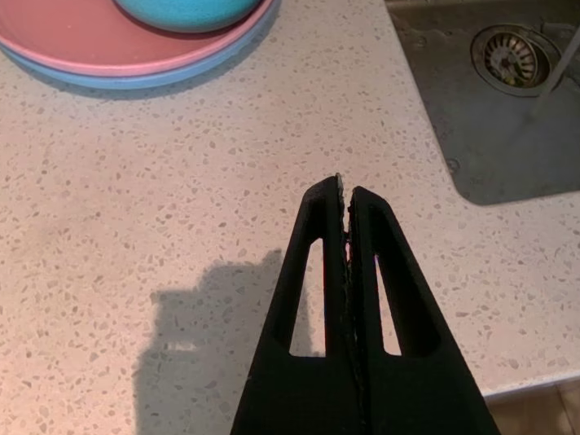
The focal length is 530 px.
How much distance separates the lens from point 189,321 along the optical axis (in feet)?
0.901

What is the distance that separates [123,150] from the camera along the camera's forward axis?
31.7 cm

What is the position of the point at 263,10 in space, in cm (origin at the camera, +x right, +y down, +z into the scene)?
(-1.6, -12.7, 33.1)

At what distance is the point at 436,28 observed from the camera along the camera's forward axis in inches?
27.72

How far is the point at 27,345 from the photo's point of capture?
0.263 meters

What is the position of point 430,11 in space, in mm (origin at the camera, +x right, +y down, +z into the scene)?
(187, -272, 713)

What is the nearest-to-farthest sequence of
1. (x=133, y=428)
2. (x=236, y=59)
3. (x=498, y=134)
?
1. (x=133, y=428)
2. (x=236, y=59)
3. (x=498, y=134)

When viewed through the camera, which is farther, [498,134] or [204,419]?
[498,134]

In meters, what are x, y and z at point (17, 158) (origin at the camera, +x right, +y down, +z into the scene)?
(-0.157, -0.034, 0.309)

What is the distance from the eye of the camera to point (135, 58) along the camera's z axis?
13.15 inches

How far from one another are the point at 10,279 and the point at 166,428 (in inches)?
4.43

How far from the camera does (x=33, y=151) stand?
31.2 cm

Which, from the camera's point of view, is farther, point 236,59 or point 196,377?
point 236,59

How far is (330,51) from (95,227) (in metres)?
0.190

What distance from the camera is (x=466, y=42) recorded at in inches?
27.57

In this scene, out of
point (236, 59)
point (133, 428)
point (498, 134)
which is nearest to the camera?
point (133, 428)

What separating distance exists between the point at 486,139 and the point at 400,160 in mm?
356

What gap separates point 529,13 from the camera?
0.716 metres

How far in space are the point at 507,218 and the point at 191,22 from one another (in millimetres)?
222

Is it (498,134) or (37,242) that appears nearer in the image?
(37,242)

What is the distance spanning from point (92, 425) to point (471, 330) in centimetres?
19.9

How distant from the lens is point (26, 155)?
0.311 meters

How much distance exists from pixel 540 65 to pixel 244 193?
21.34 inches
